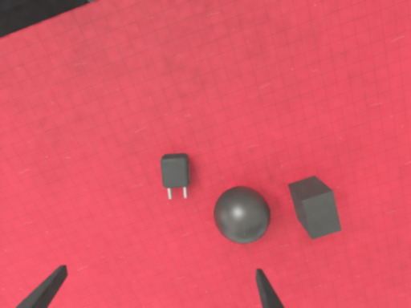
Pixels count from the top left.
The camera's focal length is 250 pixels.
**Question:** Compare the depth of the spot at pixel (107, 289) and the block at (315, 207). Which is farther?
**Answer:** the spot at pixel (107, 289)

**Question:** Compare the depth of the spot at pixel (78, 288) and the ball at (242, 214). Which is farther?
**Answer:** the spot at pixel (78, 288)

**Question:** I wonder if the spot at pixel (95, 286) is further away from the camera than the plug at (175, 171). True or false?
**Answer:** true

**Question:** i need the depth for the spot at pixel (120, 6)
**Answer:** approx. 26.2cm

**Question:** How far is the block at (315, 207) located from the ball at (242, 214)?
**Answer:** approx. 8.8cm

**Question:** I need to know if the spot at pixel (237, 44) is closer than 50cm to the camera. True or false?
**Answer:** true

